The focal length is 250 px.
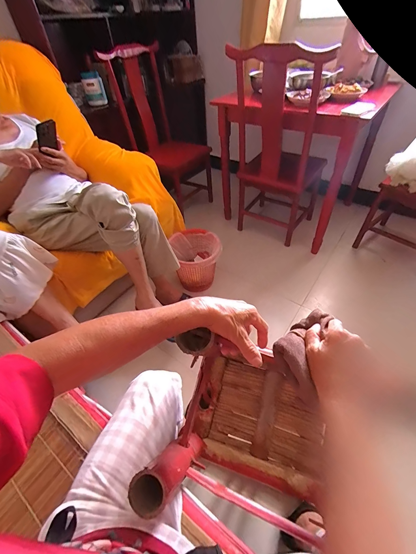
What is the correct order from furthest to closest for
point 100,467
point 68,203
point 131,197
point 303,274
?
point 303,274, point 131,197, point 68,203, point 100,467

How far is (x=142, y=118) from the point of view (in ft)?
5.618

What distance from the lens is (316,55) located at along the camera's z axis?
97.6 centimetres

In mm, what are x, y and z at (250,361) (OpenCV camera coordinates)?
(63, 125, 374)

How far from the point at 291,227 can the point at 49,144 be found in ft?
4.373

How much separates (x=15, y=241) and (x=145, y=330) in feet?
2.459

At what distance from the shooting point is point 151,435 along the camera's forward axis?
19.47 inches

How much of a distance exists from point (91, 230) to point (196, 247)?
580mm

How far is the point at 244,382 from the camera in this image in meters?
0.590

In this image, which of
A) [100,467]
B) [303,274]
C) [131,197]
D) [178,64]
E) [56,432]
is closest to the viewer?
[100,467]

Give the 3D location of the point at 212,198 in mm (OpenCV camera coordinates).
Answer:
(35, -659, 2125)

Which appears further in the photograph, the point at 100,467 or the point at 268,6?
the point at 268,6

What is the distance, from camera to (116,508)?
15.43 inches

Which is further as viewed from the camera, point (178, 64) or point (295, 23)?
point (178, 64)

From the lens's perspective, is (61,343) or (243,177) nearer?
(61,343)

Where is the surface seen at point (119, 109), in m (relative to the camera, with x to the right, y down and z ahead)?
(-0.559, -1.061, 1.600)

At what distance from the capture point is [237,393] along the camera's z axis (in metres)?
0.589

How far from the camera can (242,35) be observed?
172.5 cm

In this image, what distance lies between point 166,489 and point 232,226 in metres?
1.642

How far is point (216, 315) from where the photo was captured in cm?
34.6

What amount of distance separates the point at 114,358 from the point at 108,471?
0.902 ft

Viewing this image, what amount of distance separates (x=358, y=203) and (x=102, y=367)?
2237mm

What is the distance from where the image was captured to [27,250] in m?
0.849
